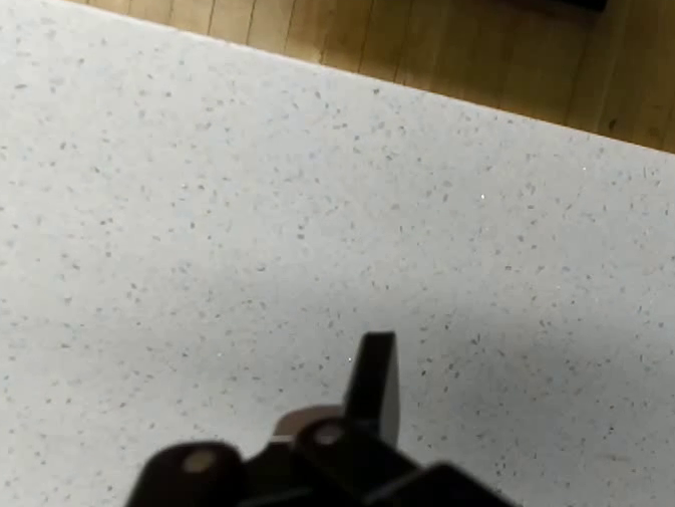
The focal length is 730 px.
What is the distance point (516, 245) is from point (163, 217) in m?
0.17

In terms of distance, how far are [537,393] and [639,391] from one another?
0.181 feet

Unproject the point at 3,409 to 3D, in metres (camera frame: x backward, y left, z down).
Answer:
(-0.367, 0.152, 0.073)

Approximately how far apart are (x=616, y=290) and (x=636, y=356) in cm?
3.8

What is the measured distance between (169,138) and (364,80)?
0.299 feet

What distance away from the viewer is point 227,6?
118.3 centimetres

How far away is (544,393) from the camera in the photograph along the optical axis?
0.36 m

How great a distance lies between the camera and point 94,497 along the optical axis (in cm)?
37.4

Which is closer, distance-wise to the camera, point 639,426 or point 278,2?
point 639,426

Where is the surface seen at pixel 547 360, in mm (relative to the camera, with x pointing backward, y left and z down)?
(-360, -106, 55)

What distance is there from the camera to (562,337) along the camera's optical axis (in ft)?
1.17

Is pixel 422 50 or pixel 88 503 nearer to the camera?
pixel 88 503

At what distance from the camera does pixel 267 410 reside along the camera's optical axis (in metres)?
0.37

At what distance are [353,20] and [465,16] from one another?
180mm

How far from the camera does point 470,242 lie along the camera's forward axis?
1.152 feet

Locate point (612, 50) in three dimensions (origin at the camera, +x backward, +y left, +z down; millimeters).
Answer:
(-1174, -456, -339)

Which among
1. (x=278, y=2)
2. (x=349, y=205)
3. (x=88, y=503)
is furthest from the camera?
(x=278, y=2)

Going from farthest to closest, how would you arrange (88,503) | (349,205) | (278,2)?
(278,2), (88,503), (349,205)

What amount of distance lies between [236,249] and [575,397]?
7.27 inches

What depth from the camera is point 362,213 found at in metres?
0.35

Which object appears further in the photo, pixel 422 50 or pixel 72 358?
pixel 422 50

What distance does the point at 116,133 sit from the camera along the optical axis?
1.136 feet

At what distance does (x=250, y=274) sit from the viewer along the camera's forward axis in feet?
1.17
